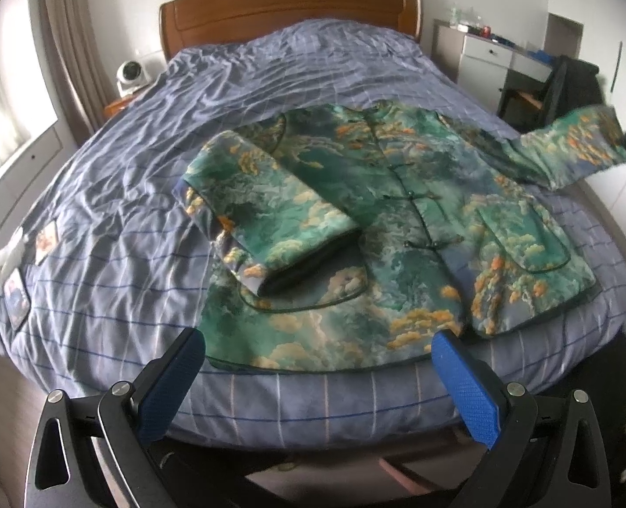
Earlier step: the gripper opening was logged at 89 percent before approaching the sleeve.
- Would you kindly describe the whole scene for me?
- A patterned jacket is spread out on a bed with a checked cover, with one sleeve folded across its front and the other stretched outwards. Two gripper jaws reach in from the bottom of the view. A curtain is on the left, and a white piece of furniture with drawers stands in the background on the right.
- From the camera, how far is the hem at x=319, y=358? Reply in plain English.
- The camera is 0.25 metres from the hem at x=319, y=358.
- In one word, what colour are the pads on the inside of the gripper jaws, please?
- Blue
- how far away is the bed at x=99, y=227 from the camera in this shot
Reply in plain English.
- 0.40 metres from the camera.
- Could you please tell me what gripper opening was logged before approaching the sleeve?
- The gripper opening was logged at 89 percent.
- Identify the one closer to the camera: the surface at x=378, y=193 or the jacket at x=407, y=235. Reply in plain English.
- The jacket at x=407, y=235 sits closer.
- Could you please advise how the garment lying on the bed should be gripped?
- Gently, by the fabric edges.
